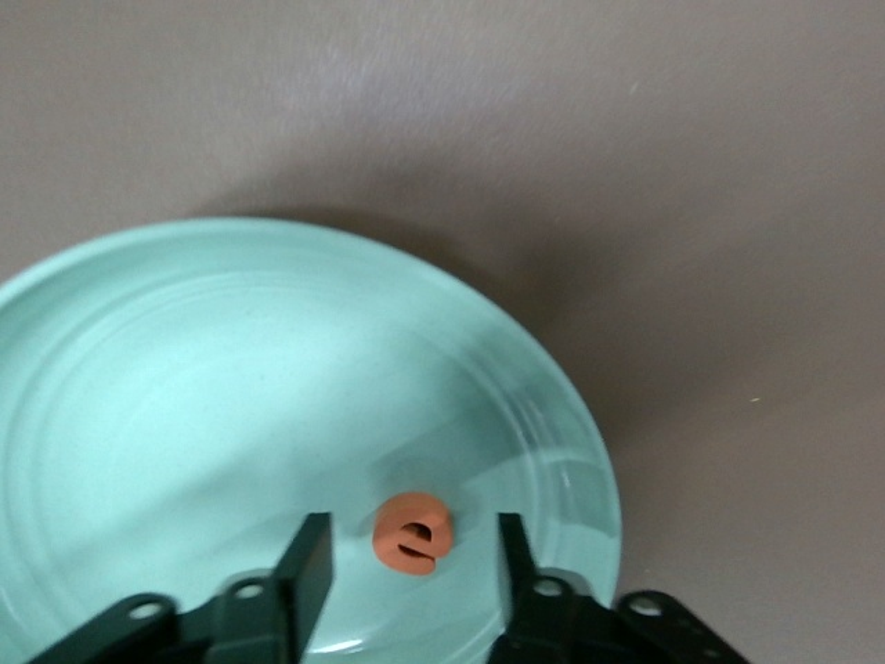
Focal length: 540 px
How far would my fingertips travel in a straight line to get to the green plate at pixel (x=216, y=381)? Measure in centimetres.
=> 7.5 cm
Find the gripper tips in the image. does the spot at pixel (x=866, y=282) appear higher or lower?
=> higher
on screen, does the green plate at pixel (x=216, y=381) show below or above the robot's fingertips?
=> above
